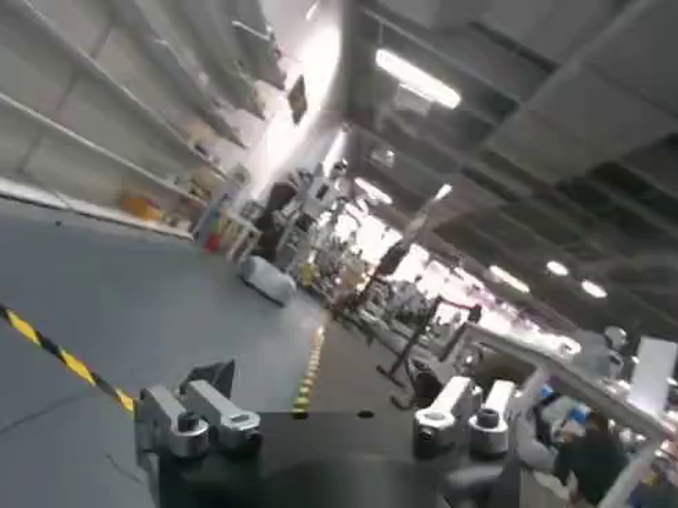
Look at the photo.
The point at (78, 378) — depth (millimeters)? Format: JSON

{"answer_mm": 1062}

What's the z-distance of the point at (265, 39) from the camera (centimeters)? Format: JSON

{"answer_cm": 292.4}

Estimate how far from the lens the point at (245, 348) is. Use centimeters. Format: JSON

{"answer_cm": 230.2}

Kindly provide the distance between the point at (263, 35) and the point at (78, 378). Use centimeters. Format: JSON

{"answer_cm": 250.4}

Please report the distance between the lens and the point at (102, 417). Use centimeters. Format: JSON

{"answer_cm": 98.3}

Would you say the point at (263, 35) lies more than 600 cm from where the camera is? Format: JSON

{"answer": false}

